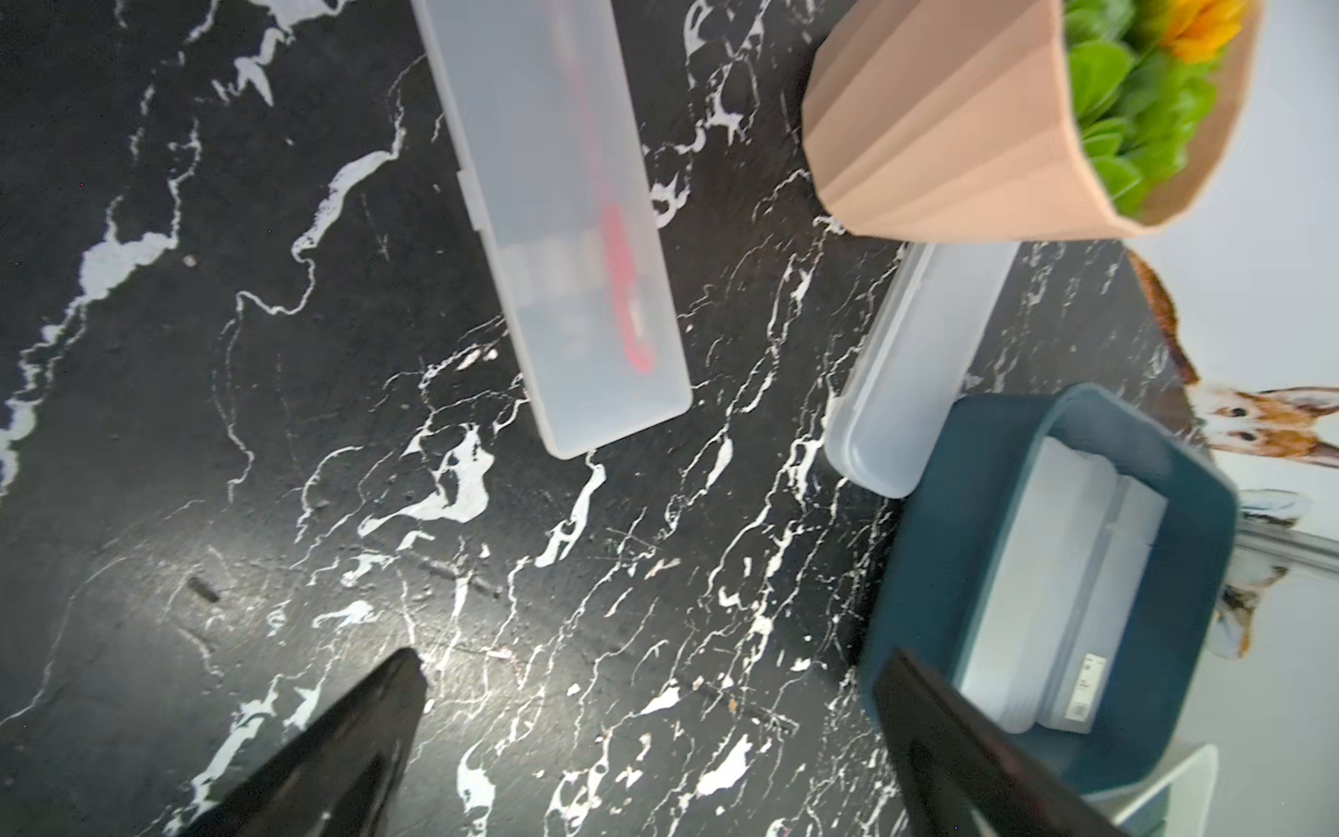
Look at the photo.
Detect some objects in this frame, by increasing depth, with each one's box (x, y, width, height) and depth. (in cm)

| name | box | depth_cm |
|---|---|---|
| white plastic container | [413, 0, 279, 458] | 16.8 |
| potted artificial succulent | [803, 0, 459, 241] | 17.3 |
| dark teal plastic bin | [858, 384, 380, 410] | 26.9 |
| white plastic container | [824, 242, 195, 256] | 27.3 |
| white plastic container | [955, 437, 163, 297] | 34.4 |
| white plastic container | [1037, 476, 130, 257] | 38.8 |
| white plastic container | [1088, 741, 131, 96] | 46.0 |

